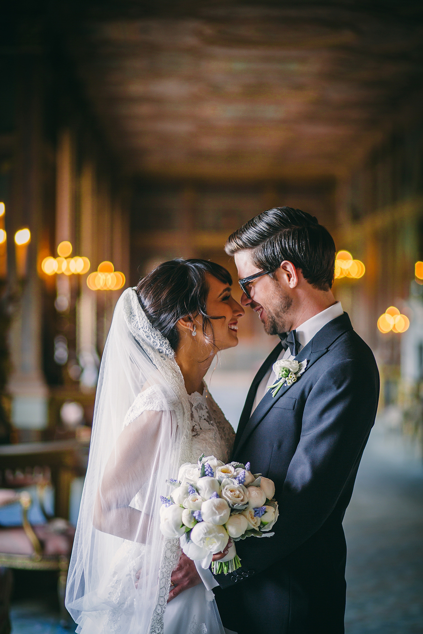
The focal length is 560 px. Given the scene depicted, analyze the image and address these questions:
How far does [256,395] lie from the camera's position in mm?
2092

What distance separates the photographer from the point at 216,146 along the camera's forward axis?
47.0 feet

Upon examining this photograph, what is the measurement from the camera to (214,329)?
2.01m

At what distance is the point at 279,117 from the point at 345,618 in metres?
10.4

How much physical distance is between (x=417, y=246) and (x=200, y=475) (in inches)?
395

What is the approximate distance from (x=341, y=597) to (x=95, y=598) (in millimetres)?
796

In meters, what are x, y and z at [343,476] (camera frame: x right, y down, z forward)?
(0.38, 0.46, 1.64)

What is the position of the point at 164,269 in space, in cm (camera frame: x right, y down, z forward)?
(-17, -17, 204)

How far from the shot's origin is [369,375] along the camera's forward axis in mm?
1680

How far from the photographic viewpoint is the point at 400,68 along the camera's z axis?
9.30 m

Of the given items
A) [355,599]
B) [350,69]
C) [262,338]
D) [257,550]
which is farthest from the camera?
[262,338]

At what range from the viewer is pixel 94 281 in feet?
36.1

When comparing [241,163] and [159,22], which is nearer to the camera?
[159,22]

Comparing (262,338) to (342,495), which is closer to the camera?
(342,495)

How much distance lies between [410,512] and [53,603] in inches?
142

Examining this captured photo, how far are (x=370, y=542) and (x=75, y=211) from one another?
6.76 metres

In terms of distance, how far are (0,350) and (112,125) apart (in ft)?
30.6

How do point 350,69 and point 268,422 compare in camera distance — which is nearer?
point 268,422

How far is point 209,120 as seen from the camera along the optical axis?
477 inches

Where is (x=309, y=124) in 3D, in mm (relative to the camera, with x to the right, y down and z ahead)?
(2199, -4307, 12609)

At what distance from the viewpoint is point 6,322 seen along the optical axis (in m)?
4.46

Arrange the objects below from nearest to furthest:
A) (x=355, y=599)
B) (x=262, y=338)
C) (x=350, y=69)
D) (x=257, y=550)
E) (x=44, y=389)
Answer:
(x=257, y=550), (x=355, y=599), (x=44, y=389), (x=350, y=69), (x=262, y=338)

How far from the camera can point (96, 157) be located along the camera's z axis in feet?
41.9
